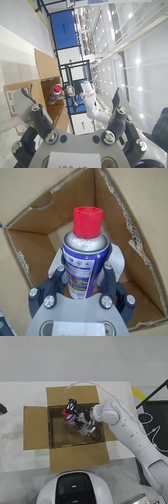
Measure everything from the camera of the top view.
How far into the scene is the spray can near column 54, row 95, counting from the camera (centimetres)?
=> 39.4 cm from the camera.
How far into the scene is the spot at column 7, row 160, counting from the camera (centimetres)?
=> 22.4 cm from the camera.
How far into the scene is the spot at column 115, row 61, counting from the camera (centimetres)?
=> 563.3 cm from the camera.
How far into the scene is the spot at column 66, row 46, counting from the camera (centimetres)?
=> 322.9 cm from the camera.
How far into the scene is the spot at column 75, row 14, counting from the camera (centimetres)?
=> 327.7 cm from the camera.
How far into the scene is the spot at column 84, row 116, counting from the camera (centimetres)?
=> 346.1 cm from the camera.
